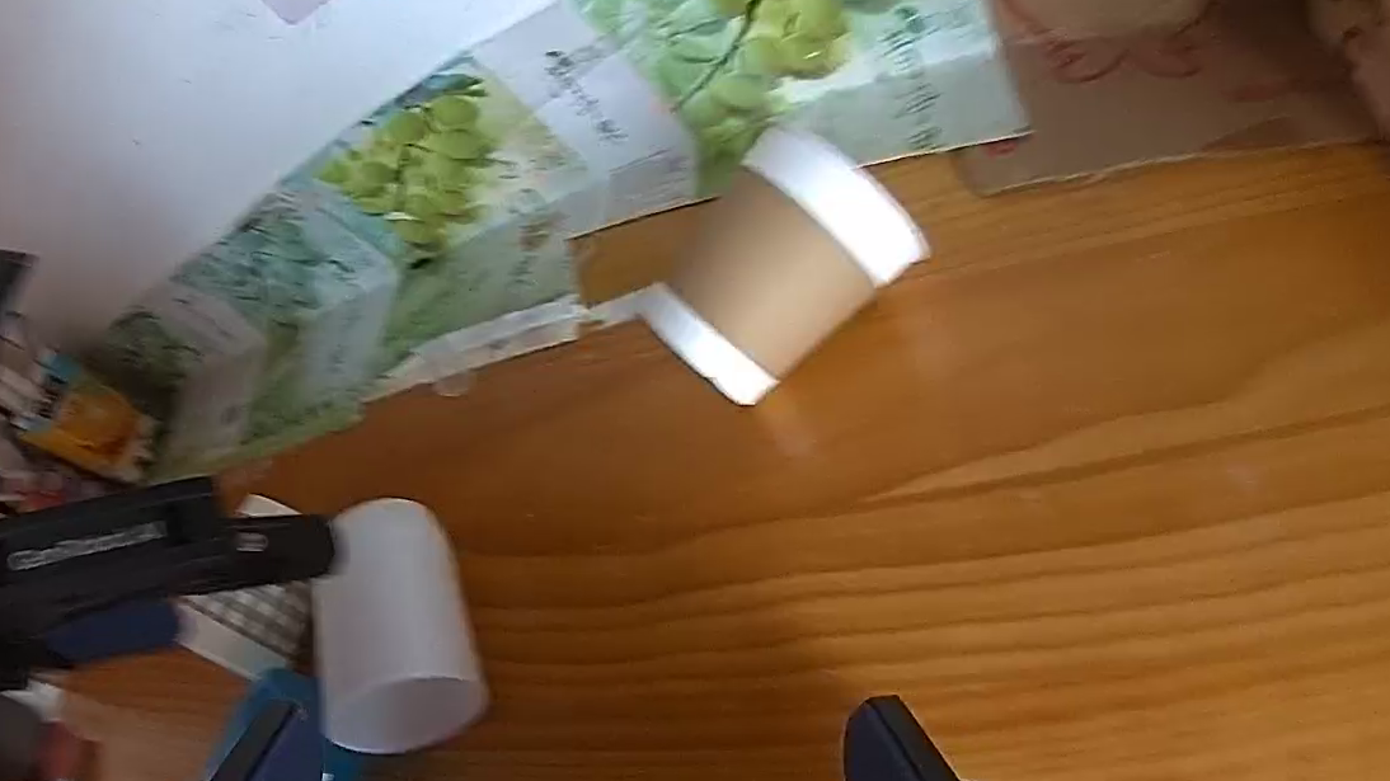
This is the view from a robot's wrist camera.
For moving the white cup near (398, 617) to the brown cup near (779, 274), state the direction in the image: up or down.
(A) up (B) down
-> A
The brown cup near (779, 274) is the target. Which way does the white cup near (398, 617) have to move in the image to reach it, right or left?
(A) left (B) right
-> B
Would the robot find the brown cup near (779, 274) narrow enough for its fingers, which open to 110 millimetres?
(A) No (B) Yes
-> B
